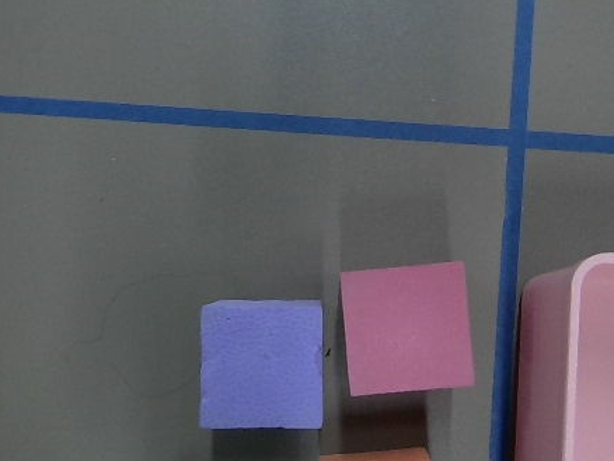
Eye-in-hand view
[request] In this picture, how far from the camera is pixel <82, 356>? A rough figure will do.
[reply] 37cm.
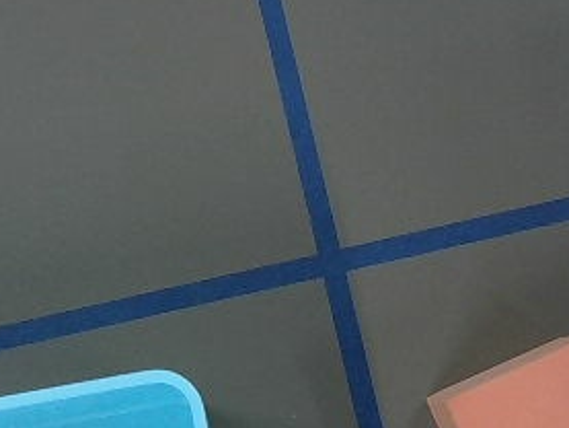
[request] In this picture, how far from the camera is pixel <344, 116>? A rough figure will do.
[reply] 42cm.
